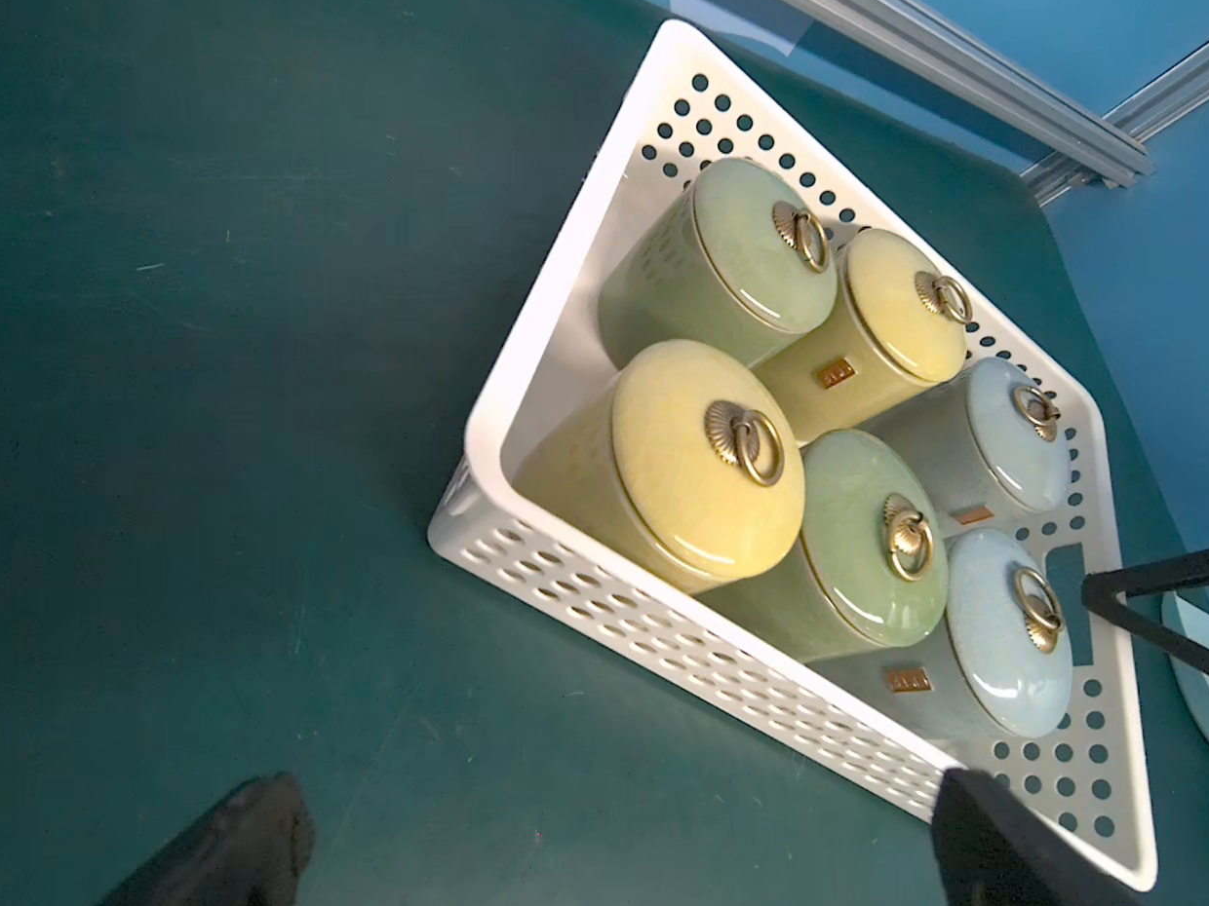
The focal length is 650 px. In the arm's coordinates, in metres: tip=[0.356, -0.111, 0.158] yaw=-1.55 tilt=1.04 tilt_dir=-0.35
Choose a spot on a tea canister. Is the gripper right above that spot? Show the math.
Tea canister: at (853, 591)
Going straight down, the gripper lands at: (383, 778)
Gap right in the picture ~ 0.132 m
Gap up in the picture ~ 0.053 m
Picture right, in the arm's axes = (cos(yaw), sin(yaw)) = (cos(-1.55), sin(-1.55)) = (0.021, -1.000)
Picture up, in the arm's axes = (-sin(yaw), cos(yaw)) = (1.000, 0.021)
Move = gap right * picture right + gap up * picture up = 0.132 * (0.021, -1.000) + 0.053 * (1.000, 0.021) = (0.056, -0.131) m
Goal = tip + move = (0.356, -0.111) + (0.056, -0.131) = (0.412, -0.242) m
Length of the move = sqrt(0.056**2 + (-0.131)**2) = 0.142 m
Lined up (within 0.02 m)? 0.142 >= 0.02, so no
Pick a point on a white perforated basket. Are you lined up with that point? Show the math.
White perforated basket: at (1074, 773)
Going straight down, the gripper lands at: (383, 778)
Gap right in the picture ~ 0.294 m
Gap up in the picture ~ -0.001 m
Picture right, in the arm's axes = (cos(yaw), sin(yaw)) = (cos(-1.55), sin(-1.55)) = (0.021, -1.000)
Picture up, in the arm's axes = (-sin(yaw), cos(yaw)) = (1.000, 0.021)
Move = gap right * picture right + gap up * picture up = 0.294 * (0.021, -1.000) + (-0.001) * (1.000, 0.021) = (0.005, -0.294) m
Goal = tip + move = (0.356, -0.111) + (0.005, -0.294) = (0.361, -0.405) m
Length of the move = sqrt(0.005**2 + (-0.294)**2) = 0.294 m
Lined up (within 0.02 m)? 0.294 >= 0.02, so no
